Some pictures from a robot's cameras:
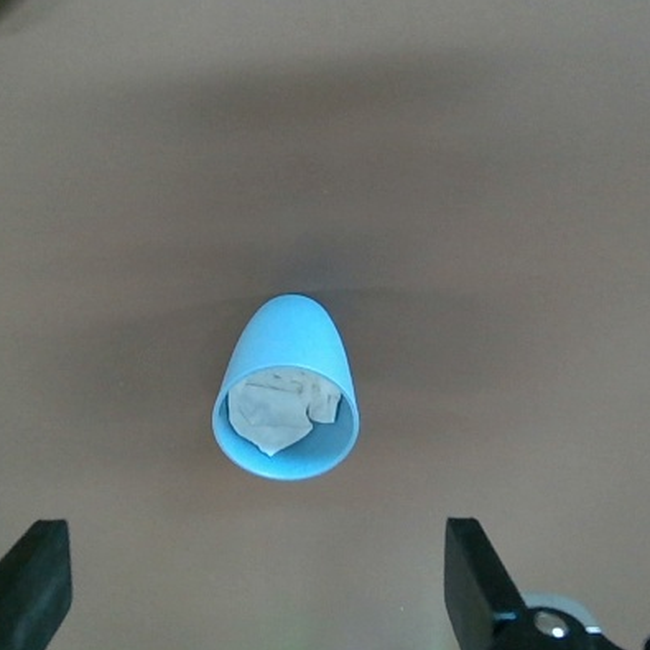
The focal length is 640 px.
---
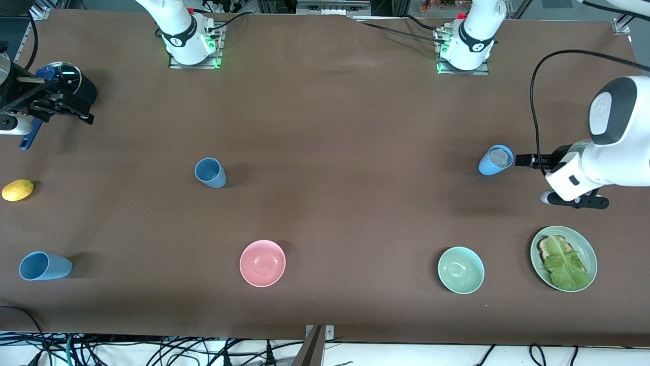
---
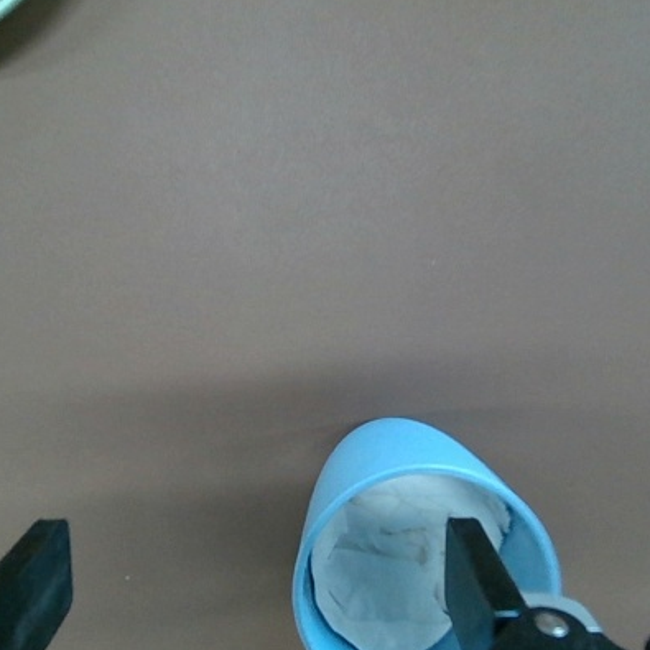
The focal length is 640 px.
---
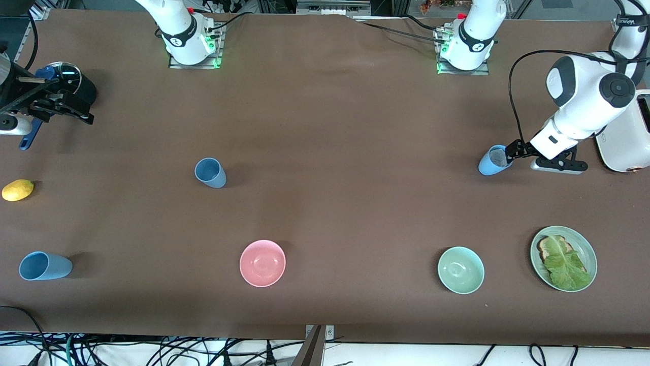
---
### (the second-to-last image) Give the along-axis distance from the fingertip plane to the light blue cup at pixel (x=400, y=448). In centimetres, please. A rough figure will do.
Around 6cm forward.

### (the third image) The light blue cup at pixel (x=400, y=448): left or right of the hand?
right

